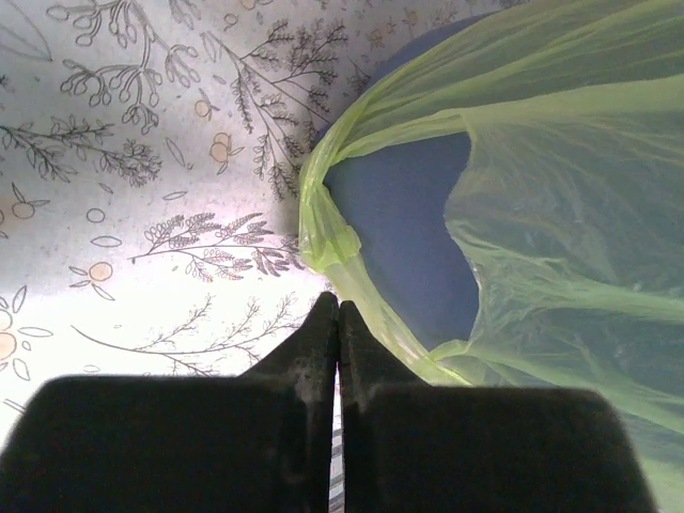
How far off is the bin located at (407, 234) from whoever took this picture, in cm? Just the number.
Answer:
18.0
Estimate the distance from the camera to the spot at (6, 75). Report lengths in cm. Just the number.
Answer:
13.4
what is distance of the spot at (196, 110) to the camera
Report lengths in cm. Just the number.
Answer:
18.4
How far into the scene is the spot at (82, 50), counting from the camera, in cm? Just the number.
Answer:
14.7
Given the spot at (332, 224) and the spot at (81, 238), return the one farther from the camera.
Answer:
spot at (332, 224)
What's the distance from my viewpoint to the spot at (674, 246), in cm? Just the number.
Answer:
10.3
Give the depth of the spot at (150, 99) relative to the camera. Report lengths in cm. Just the number.
Answer:
16.8
